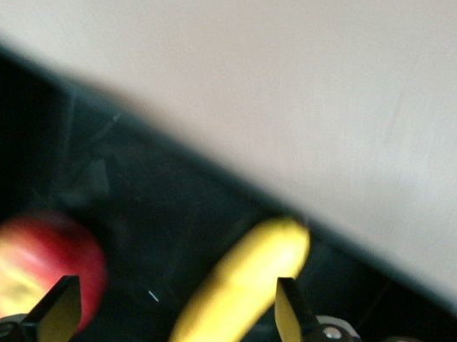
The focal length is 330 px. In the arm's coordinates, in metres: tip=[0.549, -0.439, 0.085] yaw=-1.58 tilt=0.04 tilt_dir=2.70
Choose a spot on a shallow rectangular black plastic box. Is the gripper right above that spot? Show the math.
Shallow rectangular black plastic box: at (135, 183)
Where the gripper would land: (186, 241)
Error right in the picture ≈ -0.035 m
Error up in the picture ≈ 0.044 m
Picture right, in the arm's axes = (cos(yaw), sin(yaw)) = (cos(-1.58), sin(-1.58)) = (-0.009, -1.000)
Picture up, in the arm's axes = (-sin(yaw), cos(yaw)) = (1.000, -0.009)
Move = error right × picture right + error up × picture up = -0.035 × (-0.009, -1.000) + 0.044 × (1.000, -0.009) = (0.044, 0.035) m
New position = tip + move = (0.549, -0.439) + (0.044, 0.035) = (0.593, -0.404) m
Length of the move = √(0.044² + 0.035²) = 0.056 m
Lined up (within 0.02 m)? 0.056 ≥ 0.02, so no
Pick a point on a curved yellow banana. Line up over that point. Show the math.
Curved yellow banana: at (240, 291)
Where the gripper would land: (186, 241)
Error right in the picture ≈ 0.034 m
Error up in the picture ≈ -0.014 m
Picture right, in the arm's axes = (cos(yaw), sin(yaw)) = (cos(-1.58), sin(-1.58)) = (-0.009, -1.000)
Picture up, in the arm's axes = (-sin(yaw), cos(yaw)) = (1.000, -0.009)
Move = error right × picture right + error up × picture up = 0.034 × (-0.009, -1.000) + (-0.014) × (1.000, -0.009) = (-0.014, -0.034) m
New position = tip + move = (0.549, -0.439) + (-0.014, -0.034) = (0.535, -0.473) m
Length of the move = √((-0.014)² + (-0.034)²) = 0.037 m
Lined up before moving (within 0.02 m)? 0.037 ≥ 0.02, so no
